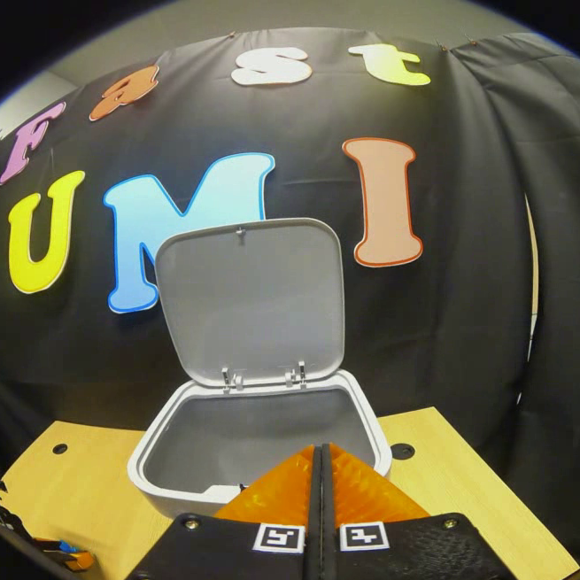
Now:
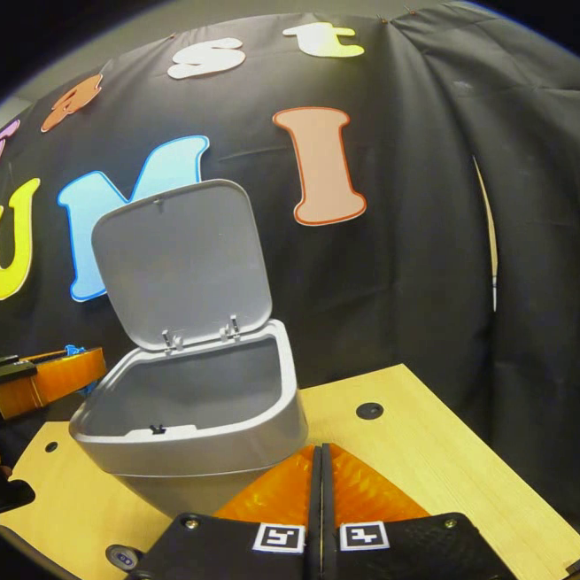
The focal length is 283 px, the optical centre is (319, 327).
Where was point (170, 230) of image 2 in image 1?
[249, 265]
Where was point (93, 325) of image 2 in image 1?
[128, 339]
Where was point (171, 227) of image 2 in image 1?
[250, 261]
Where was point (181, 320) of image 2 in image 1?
[244, 359]
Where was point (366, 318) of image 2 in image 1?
[406, 360]
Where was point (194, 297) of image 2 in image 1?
[264, 337]
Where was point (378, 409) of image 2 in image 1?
[409, 450]
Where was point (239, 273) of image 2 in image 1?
[316, 319]
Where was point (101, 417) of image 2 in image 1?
[158, 458]
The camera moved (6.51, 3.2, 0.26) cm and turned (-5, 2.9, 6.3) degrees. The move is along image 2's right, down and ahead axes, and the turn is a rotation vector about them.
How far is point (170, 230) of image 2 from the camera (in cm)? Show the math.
Match in image 1: (249, 265)
Lens distortion: too large to triangulate
Estimated depth ~ 24.8 cm
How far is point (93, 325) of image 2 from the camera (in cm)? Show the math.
Match in image 1: (128, 339)
Lens distortion: too large to triangulate
Estimated depth ~ 45.5 cm
